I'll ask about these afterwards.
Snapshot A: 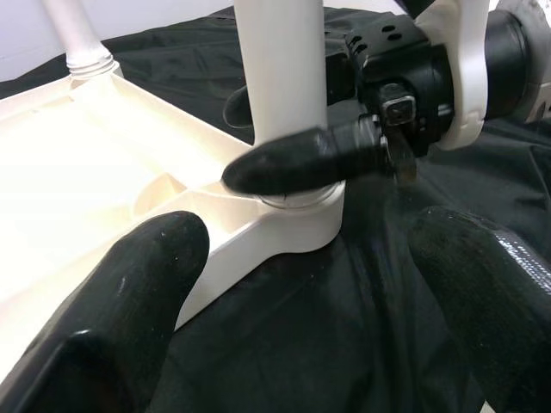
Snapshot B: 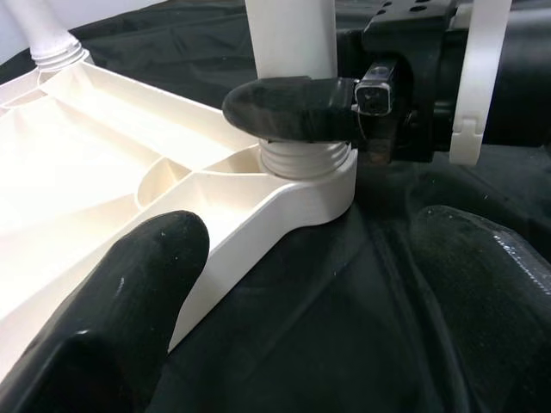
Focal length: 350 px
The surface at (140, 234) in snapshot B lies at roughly eight centimetres from the camera.
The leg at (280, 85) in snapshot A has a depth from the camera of fifteen centimetres.
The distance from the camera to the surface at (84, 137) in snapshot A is thirty-two centimetres.
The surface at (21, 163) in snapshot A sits thirty centimetres from the camera.
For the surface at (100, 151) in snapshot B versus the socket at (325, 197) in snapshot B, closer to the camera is the socket at (325, 197) in snapshot B.
